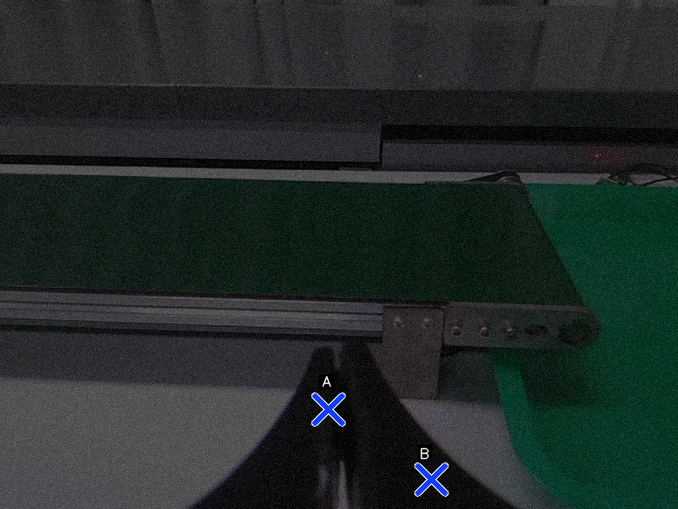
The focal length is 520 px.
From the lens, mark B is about 2.7 inches away.
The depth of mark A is 3.4 inches.
